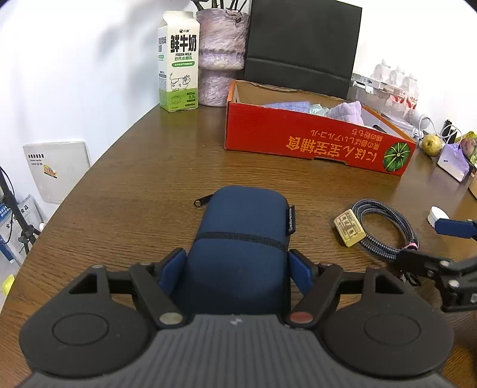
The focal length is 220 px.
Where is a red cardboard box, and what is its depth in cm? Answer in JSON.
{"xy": [378, 146], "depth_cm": 29.3}
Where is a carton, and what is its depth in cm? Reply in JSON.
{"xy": [178, 31], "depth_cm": 34.3}
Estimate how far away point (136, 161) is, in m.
0.277
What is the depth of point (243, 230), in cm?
15.2
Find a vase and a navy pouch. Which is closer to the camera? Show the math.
Vase: at (222, 39), depth ≈ 38.8 cm
Navy pouch: at (235, 268), depth ≈ 12.9 cm
Comparison: 12.9 < 38.8
Closer: navy pouch
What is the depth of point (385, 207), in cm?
22.4
